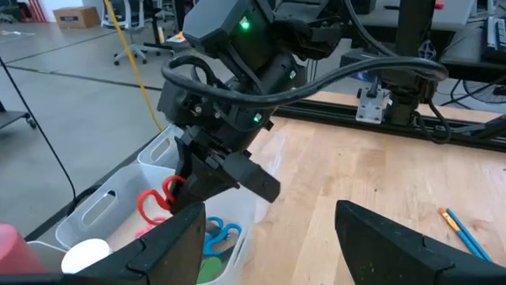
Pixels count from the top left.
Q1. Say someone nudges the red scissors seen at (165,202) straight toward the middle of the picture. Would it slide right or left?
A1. right

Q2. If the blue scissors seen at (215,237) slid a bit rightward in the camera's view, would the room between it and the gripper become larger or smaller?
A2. smaller

